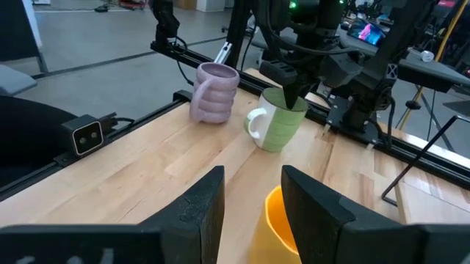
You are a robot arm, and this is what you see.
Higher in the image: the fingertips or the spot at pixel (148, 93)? the spot at pixel (148, 93)
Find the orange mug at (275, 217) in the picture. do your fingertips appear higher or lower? higher
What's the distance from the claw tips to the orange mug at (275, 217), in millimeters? approx 198 millimeters
